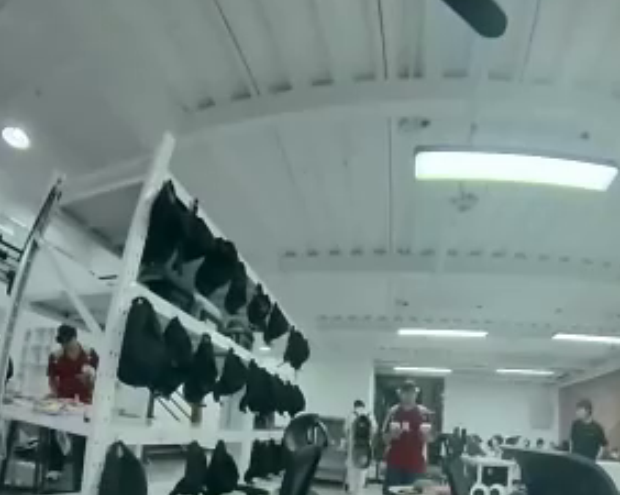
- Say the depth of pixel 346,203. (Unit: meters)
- ~2.977 m.
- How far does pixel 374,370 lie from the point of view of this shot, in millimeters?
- ~4915 mm.
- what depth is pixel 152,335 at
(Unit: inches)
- ~34.6 in.
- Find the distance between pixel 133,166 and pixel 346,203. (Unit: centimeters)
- ~202.8 cm.
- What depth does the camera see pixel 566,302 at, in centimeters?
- ~376.8 cm.
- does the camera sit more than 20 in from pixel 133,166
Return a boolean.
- True
